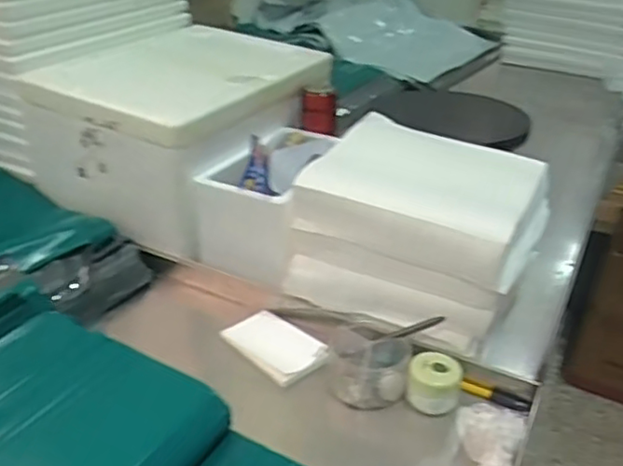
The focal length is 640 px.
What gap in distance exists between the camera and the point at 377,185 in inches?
31.40

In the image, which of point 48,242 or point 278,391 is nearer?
point 278,391

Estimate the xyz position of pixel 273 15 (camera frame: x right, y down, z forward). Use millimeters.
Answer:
(-126, -726, 2132)

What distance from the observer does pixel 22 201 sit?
1030mm

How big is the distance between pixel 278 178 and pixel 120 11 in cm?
41.6

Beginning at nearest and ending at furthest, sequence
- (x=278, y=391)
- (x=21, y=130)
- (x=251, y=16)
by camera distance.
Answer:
(x=278, y=391)
(x=21, y=130)
(x=251, y=16)

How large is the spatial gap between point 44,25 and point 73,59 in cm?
6.4

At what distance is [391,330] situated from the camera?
80.0cm

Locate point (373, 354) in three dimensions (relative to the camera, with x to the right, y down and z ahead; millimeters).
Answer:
(77, 152, 798)

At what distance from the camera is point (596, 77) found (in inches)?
77.19

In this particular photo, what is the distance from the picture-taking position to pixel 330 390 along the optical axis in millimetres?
776

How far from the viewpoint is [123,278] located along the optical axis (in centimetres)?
92.0

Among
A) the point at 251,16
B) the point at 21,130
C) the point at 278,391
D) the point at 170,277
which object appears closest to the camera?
the point at 278,391

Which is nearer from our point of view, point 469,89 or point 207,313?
point 207,313

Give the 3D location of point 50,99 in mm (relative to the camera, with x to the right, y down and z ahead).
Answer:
(-386, -198, 947)

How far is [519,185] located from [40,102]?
0.708 m

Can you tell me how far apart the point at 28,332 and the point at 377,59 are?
1527 mm

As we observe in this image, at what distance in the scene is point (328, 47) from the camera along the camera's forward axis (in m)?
2.124

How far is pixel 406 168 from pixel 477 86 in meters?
1.194

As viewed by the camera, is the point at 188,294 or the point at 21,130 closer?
the point at 188,294

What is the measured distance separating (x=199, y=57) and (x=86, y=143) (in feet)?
1.066

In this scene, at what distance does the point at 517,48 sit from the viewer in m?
2.063

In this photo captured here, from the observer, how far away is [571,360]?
2.010m
